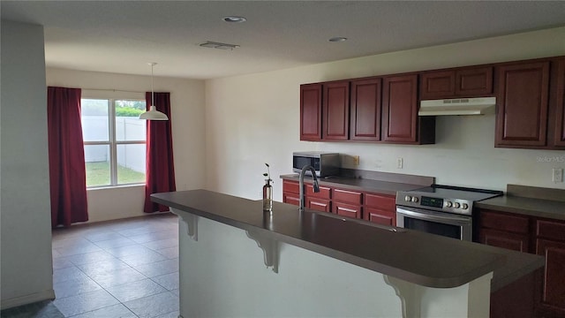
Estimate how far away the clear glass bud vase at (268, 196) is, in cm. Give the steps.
Edges: (267, 178), (267, 211)
True size ≈ 20.5 cm
Size in the image = 211 - 178 = 33 px
Focal length ≈ 420 px
Distance = focal length · true size / size in the image = 420 · 20.5 / 33 = 260.9 cm
